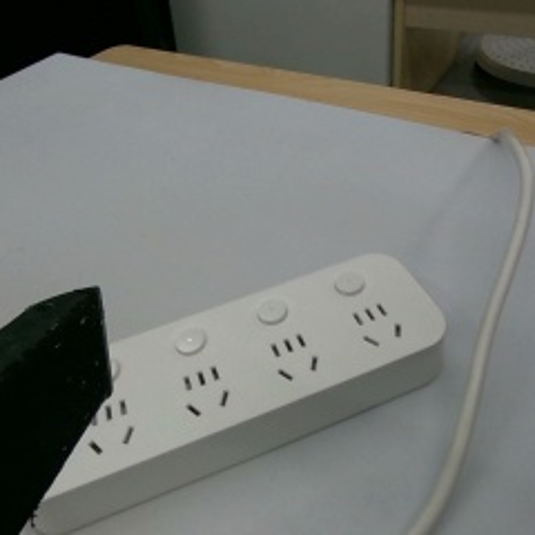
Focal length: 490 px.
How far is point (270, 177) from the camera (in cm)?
38.1
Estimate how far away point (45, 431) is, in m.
0.073
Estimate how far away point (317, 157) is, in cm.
39.6
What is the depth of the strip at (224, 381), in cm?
23.2
